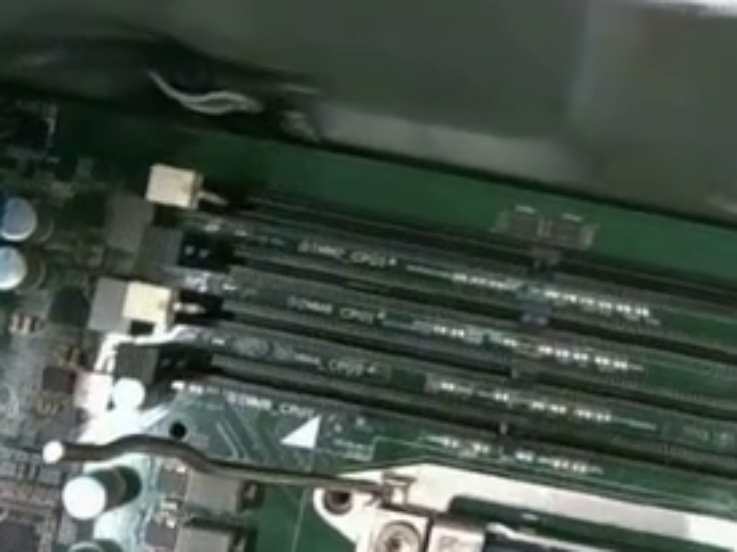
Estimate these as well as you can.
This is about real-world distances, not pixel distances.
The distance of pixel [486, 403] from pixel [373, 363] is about 0.022m.
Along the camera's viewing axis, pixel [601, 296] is 0.191m out.
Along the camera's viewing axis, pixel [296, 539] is 0.199m out.
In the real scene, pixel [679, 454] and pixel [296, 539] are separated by 0.073m, point to point.
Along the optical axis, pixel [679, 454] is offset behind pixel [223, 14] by 0.045m.
